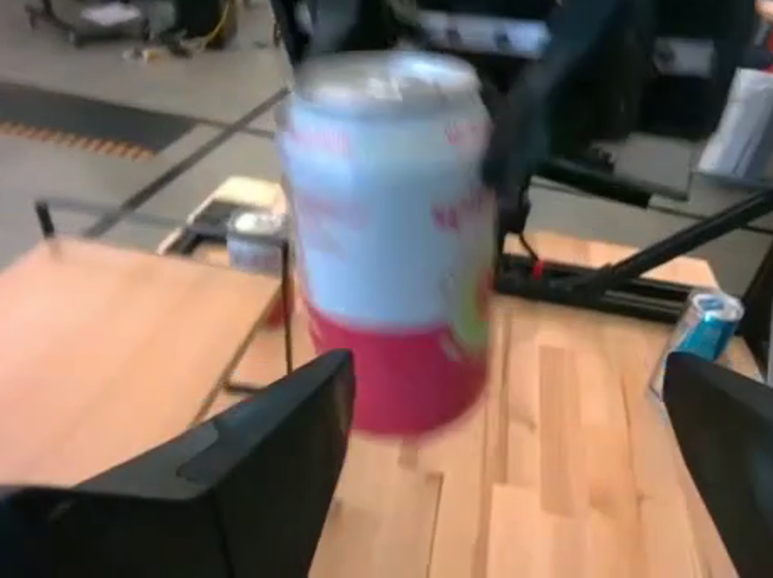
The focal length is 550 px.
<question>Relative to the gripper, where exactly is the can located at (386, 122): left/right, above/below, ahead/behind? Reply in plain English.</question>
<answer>It needs 2.9 centimetres to the left, 4.5 centimetres up and 4.9 centimetres forward.</answer>
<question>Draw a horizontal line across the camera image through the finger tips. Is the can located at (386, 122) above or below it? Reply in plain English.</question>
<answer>The can located at (386, 122) appears above the finger tips in the camera image.</answer>
